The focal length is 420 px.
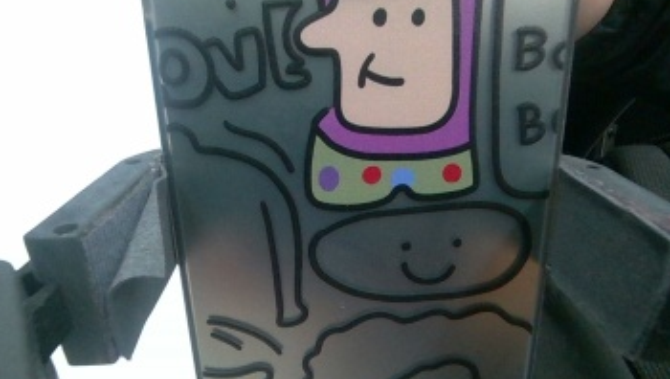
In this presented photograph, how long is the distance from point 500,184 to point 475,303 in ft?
0.086

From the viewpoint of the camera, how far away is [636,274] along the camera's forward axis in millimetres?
68

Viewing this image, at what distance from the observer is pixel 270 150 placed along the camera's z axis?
7.9cm

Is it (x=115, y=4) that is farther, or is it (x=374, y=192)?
(x=115, y=4)

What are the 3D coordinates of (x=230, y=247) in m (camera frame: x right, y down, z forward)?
(-0.021, 0.012, 0.083)

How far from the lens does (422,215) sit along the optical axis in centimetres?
8.2

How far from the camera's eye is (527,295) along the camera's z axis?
0.290 ft

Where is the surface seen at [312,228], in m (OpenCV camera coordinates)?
(-0.004, 0.008, 0.082)

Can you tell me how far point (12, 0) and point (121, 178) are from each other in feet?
1.020

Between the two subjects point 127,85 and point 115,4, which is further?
point 115,4

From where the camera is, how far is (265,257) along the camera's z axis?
0.084 m

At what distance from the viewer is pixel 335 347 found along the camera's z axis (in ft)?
0.294

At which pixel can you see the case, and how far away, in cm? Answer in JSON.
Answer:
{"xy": [353, 161], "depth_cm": 7.9}

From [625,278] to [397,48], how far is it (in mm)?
56

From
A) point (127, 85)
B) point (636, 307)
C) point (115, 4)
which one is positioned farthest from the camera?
point (115, 4)

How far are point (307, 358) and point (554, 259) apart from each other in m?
0.057

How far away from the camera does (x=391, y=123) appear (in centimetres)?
7.7

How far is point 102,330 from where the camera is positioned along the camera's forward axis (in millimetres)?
68
